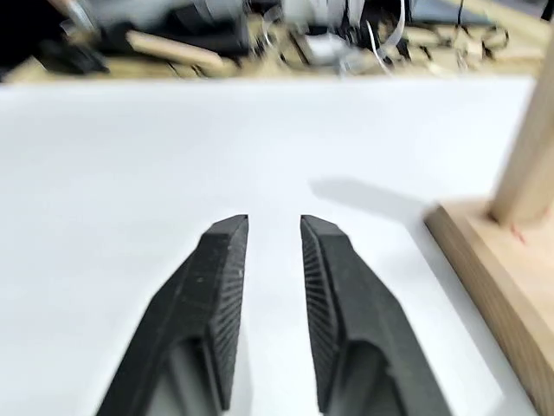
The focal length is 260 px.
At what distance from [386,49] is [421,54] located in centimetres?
9.2

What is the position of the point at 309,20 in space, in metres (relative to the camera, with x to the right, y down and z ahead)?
(0.056, -0.317, 0.429)

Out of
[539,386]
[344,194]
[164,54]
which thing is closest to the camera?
[539,386]

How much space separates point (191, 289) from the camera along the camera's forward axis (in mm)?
62

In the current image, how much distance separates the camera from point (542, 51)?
0.508 m

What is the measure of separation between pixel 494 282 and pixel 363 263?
13.8 cm

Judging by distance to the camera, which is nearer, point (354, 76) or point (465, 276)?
point (465, 276)

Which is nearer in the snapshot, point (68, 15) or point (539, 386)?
point (539, 386)

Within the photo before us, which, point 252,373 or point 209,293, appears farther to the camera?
point 252,373

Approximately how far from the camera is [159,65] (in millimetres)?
394

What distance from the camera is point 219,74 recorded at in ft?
1.266

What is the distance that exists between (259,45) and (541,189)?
0.451 m

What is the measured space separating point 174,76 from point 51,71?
170mm

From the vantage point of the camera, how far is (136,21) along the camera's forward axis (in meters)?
0.417

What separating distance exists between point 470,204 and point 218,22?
1.546 ft

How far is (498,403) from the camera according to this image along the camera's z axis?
0.439ft

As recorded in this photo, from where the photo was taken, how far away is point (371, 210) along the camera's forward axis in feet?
0.706

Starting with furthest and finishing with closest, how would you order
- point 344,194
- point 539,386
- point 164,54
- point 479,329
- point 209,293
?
point 164,54, point 344,194, point 479,329, point 539,386, point 209,293

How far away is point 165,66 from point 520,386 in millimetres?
500

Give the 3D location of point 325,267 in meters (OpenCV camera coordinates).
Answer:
(0.013, 0.014, 0.067)

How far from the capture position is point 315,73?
393 mm

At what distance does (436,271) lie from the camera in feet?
0.597

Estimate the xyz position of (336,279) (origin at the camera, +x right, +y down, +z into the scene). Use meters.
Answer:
(0.015, 0.016, 0.062)
